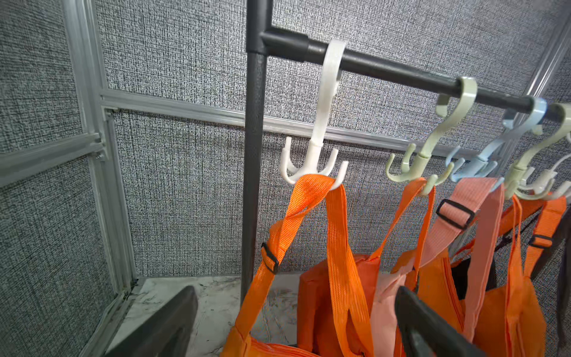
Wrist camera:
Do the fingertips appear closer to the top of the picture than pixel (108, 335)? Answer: Yes.
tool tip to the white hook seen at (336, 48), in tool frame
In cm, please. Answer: Right by 3.8 cm, up by 10.6 cm, forward by 13.8 cm.
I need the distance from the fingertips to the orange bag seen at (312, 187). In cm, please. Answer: 11.8 cm.
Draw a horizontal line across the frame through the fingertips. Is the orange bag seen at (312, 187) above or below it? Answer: Above.
